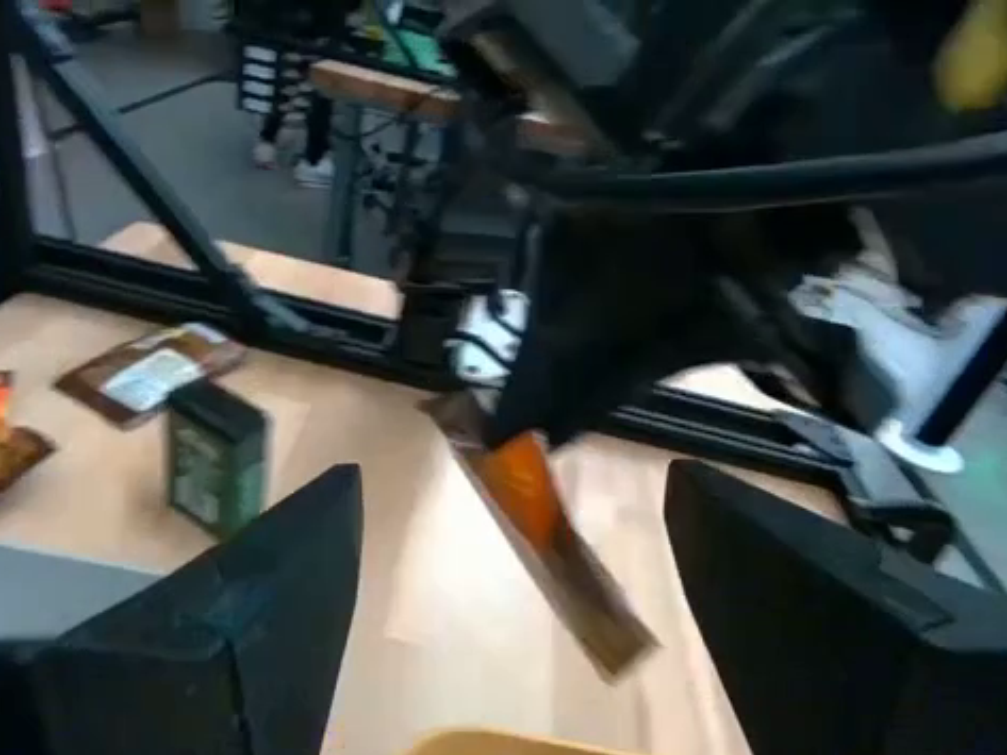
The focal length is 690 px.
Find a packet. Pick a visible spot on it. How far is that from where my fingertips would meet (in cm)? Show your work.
Where the fingertips would meet: at (512, 501), depth: about 10.9 cm
Packet: at (122, 383), depth: about 49.7 cm
Forward = object depth - fingertip depth = 49.7 - 10.9 = 38.8 cm
Right of the fingertips: about -24.4 cm
Down from the fingertips: about -1.8 cm
Total distance = sqrt(forward^2 + right^2 + down^2) = sqrt(38.8^2 + (-24.4)^2 + (-1.8)^2) = 45.9 cm
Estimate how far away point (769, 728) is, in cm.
8.0
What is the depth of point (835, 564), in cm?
7.1
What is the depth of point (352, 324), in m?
0.639
